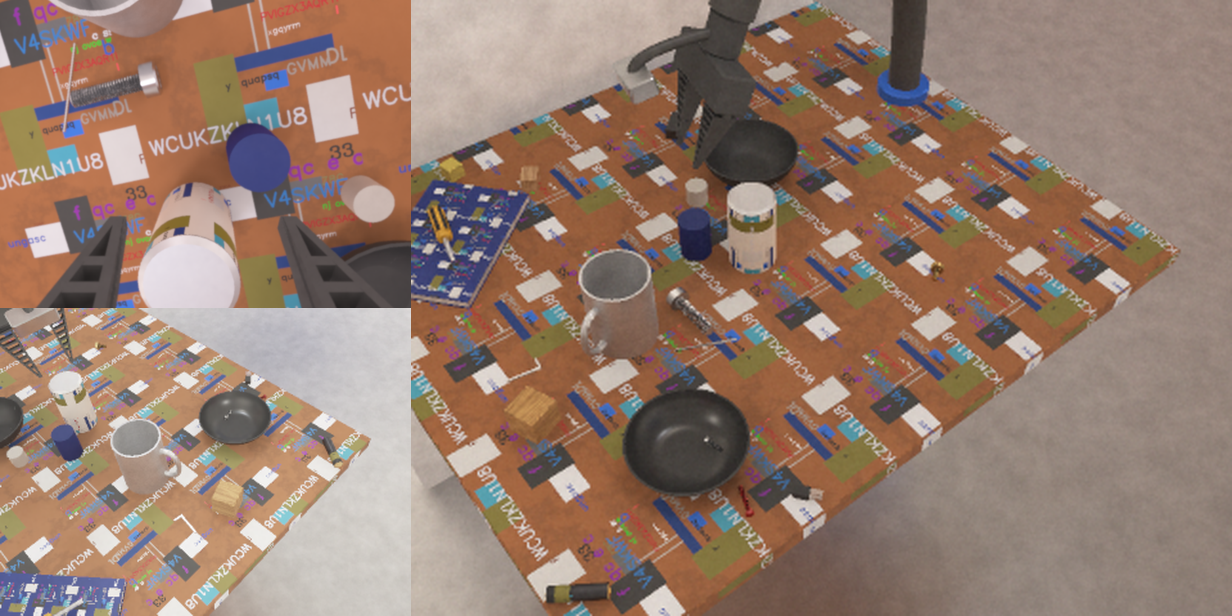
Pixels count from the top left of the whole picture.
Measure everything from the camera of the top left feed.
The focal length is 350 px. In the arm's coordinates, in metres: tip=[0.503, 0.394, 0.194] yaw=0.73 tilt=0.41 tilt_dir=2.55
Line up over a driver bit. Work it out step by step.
Driver bit: pixel (69, 87)
Going straight down, the gripper lands at: (208, 130)
Offset right in the image ≈ -0.128 m
Offset up in the image ≈ 0.038 m
Image right, in the arm's axes = (cos(yaw), sin(yaw)) = (cos(0.73), sin(0.73)) = (0.745, 0.667)
Image up, in the arm's axes = (-sin(yaw), cos(yaw)) = (-0.667, 0.745)
Move = offset right × image right + offset up × image up = -0.128 × (0.745, 0.667) + 0.038 × (-0.667, 0.745) = (-0.121, -0.057) m
New position = tip + move = (0.503, 0.394) + (-0.121, -0.057) = (0.382, 0.337) m
Length of the move = √((-0.121)² + (-0.057)²) = 0.134 m
Lined up before moving (within 0.02 m)? 0.134 ≥ 0.02, so no
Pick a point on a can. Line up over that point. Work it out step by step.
Can: pixel (191, 259)
Going straight down, the gripper lands at: (208, 130)
Offset right in the image ≈ -0.007 m
Offset up in the image ≈ -0.063 m
Image right, in the arm's axes = (cos(yaw), sin(yaw)) = (cos(0.73), sin(0.73)) = (0.745, 0.667)
Image up, in the arm's axes = (-sin(yaw), cos(yaw)) = (-0.667, 0.745)
Move = offset right × image right + offset up × image up = -0.007 × (0.745, 0.667) + (-0.063) × (-0.667, 0.745) = (0.037, -0.052) m
New position = tip + move = (0.503, 0.394) + (0.037, -0.052) = (0.540, 0.342) m
Length of the move = √(0.037² + (-0.052)²) = 0.064 m
Lined up before moving (within 0.02 m)? 0.064 ≥ 0.02, so no
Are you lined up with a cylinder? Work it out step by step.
Cylinder: pixel (257, 157)
Going straight down, the gripper lands at: (208, 130)
Offset right in the image ≈ 0.037 m
Offset up in the image ≈ -0.011 m
Image right, in the arm's axes = (cos(yaw), sin(yaw)) = (cos(0.73), sin(0.73)) = (0.745, 0.667)
Image up, in the arm's axes = (-sin(yaw), cos(yaw)) = (-0.667, 0.745)
Move = offset right × image right + offset up × image up = 0.037 × (0.745, 0.667) + (-0.011) × (-0.667, 0.745) = (0.035, 0.016) m
New position = tip + move = (0.503, 0.394) + (0.035, 0.016) = (0.538, 0.410) m
Length of the move = √(0.035² + 0.016²) = 0.038 m
Lined up (within 0.02 m)? 0.038 ≥ 0.02, so no
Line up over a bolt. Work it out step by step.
Bolt: pixel (121, 87)
Going straight down, the gripper lands at: (208, 130)
Offset right in the image ≈ -0.074 m
Offset up in the image ≈ 0.038 m
Image right, in the arm's axes = (cos(yaw), sin(yaw)) = (cos(0.73), sin(0.73)) = (0.745, 0.667)
Image up, in the arm's axes = (-sin(yaw), cos(yaw)) = (-0.667, 0.745)
Move = offset right × image right + offset up × image up = -0.074 × (0.745, 0.667) + 0.038 × (-0.667, 0.745) = (-0.080, -0.021) m
New position = tip + move = (0.503, 0.394) + (-0.080, -0.021) = (0.423, 0.373) m
Length of the move = √((-0.080)² + (-0.021)²) = 0.083 m
Lined up before moving (within 0.02 m)? 0.083 ≥ 0.02, so no
